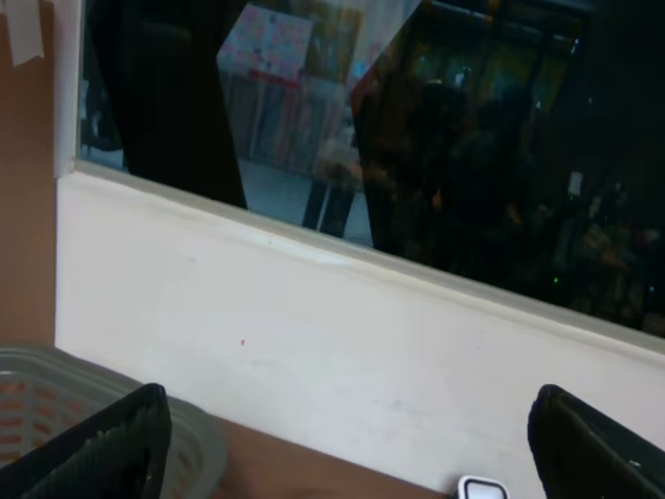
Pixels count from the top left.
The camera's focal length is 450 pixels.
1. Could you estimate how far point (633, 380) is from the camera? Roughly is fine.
0.64 m
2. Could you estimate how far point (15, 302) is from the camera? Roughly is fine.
0.69 m
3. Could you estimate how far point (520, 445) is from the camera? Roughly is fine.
0.71 m
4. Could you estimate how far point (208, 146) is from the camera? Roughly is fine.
0.69 m
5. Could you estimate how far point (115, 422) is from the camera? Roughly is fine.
0.08 m
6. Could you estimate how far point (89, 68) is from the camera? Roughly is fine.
0.68 m
